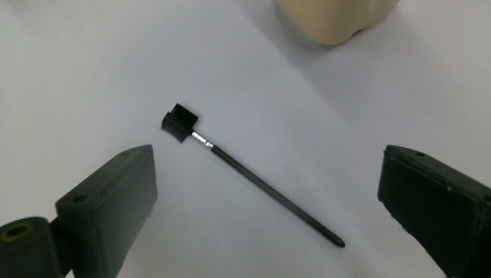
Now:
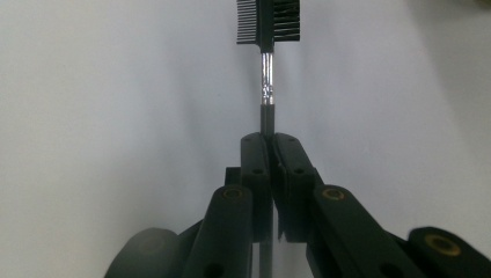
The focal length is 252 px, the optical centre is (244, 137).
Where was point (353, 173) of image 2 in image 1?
[290, 165]
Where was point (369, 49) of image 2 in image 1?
[273, 88]
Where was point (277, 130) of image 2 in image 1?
[232, 154]
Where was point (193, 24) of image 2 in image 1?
[161, 105]
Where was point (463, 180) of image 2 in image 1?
[358, 147]
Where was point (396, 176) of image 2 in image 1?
[317, 158]
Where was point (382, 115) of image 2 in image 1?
[294, 123]
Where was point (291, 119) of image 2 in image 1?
[239, 144]
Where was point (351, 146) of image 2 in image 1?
[282, 149]
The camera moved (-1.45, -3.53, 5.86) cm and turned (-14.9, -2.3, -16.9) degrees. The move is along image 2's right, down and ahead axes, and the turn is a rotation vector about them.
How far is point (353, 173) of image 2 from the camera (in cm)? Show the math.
In image 1: (290, 165)
Lens distortion: small
Without the rotation = (290, 165) rotated by (14.9, 2.3, 16.9) degrees = (300, 114)
Shift in y = 114 - 173 = -59 px
Pixels from centre = 114 - 137 = -23 px
Depth = (focal length * move down - pixels from centre * move ahead) / shift = (252 * (-3.53) - (-23) * 5.86) / (-59) = (-889.56 - (-134.78)) / (-59) = -754.78 / (-59) = 12.8 cm
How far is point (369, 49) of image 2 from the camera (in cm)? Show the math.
In image 1: (273, 88)
Lens distortion: small
Without the rotation = (273, 88) rotated by (14.9, 2.3, 16.9) degrees = (311, 29)
Shift in x = 311 - 369 = -58 px
Pixels from centre = 311 - 244 = 67 px
Depth = (focal length * move right - pixels from centre * move ahead) / shift = (252 * (-1.45) - 67 * 5.86) / (-58) = (-365.4 - 392.62) / (-58) = -758.02 / (-58) = 13.1 cm
